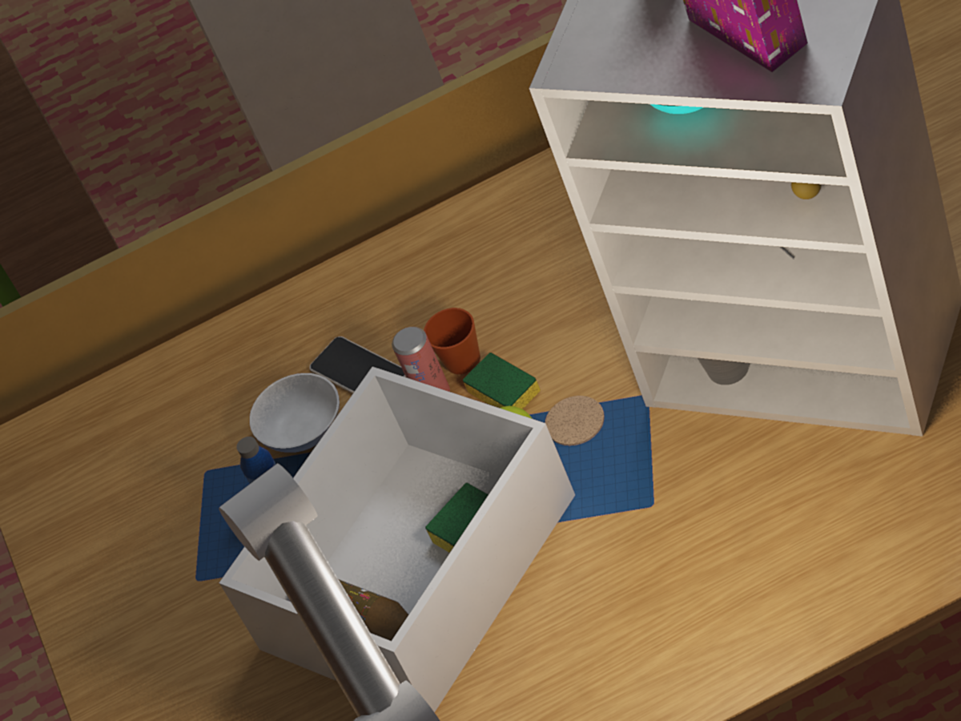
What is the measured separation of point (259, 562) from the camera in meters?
3.776

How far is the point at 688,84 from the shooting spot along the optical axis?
11.074 ft

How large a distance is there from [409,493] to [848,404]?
650 millimetres

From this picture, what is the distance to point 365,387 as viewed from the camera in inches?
152.84

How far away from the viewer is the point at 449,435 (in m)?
3.914

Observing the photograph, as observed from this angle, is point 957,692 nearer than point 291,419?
No

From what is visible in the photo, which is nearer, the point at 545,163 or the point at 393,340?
the point at 393,340

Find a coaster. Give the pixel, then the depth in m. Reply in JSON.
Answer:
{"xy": [574, 420], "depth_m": 3.957}

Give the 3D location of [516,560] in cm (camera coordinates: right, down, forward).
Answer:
(5.1, 27.9, 378.4)

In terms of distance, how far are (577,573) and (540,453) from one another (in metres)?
0.179

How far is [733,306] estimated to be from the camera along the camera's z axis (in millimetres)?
3822

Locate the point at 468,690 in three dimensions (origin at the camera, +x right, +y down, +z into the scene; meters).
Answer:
(-0.016, 0.452, 3.713)

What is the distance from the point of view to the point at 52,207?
5.291 meters

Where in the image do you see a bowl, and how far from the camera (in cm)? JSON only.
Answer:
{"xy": [295, 412], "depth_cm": 411.4}

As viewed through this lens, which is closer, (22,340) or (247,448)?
(247,448)

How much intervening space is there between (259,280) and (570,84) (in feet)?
3.379

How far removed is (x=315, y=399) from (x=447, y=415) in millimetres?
318

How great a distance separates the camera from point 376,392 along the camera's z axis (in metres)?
3.908

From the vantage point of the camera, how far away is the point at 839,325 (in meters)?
3.748
